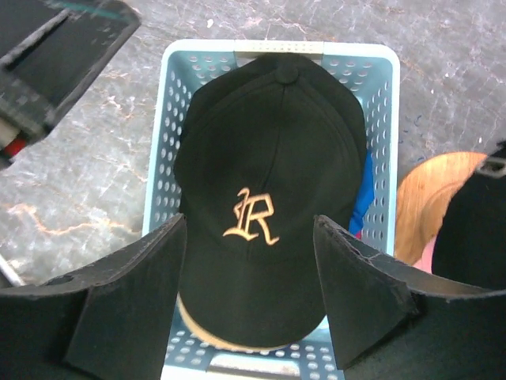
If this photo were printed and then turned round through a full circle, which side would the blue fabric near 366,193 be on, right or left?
right
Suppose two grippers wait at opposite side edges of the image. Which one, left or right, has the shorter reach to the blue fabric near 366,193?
right
